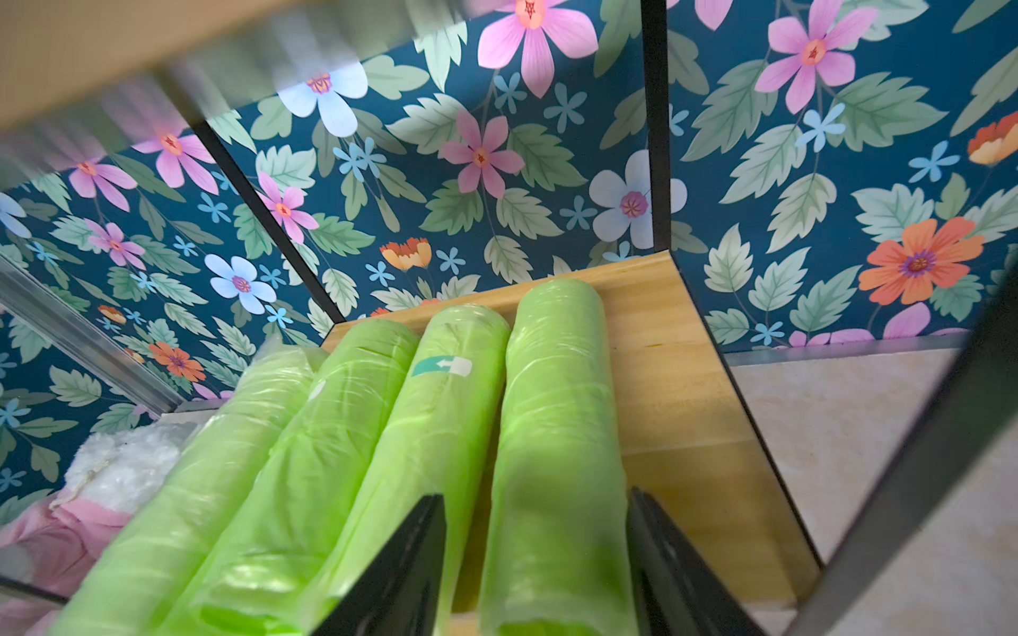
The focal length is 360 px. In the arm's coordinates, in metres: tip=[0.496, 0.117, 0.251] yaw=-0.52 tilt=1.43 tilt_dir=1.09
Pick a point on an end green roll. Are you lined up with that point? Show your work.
End green roll: pixel (556, 588)
Going straight down, the gripper lands at: (534, 526)
Offset right in the picture ≈ 0.006 m
Offset up in the picture ≈ -0.014 m
Picture right, in the arm's axes = (cos(yaw), sin(yaw)) = (cos(-0.52), sin(-0.52)) = (0.868, -0.497)
Picture up, in the arm's axes = (-sin(yaw), cos(yaw)) = (0.497, 0.868)
Move = offset right × picture right + offset up × picture up = 0.006 × (0.868, -0.497) + (-0.014) × (0.497, 0.868) = (-0.002, -0.015) m
Goal = tip + move = (0.496, 0.117) + (-0.002, -0.015) = (0.494, 0.102) m
Length of the move = √((-0.002)² + (-0.015)²) = 0.015 m
Lined up (within 0.02 m)? 0.015 < 0.02, so yes
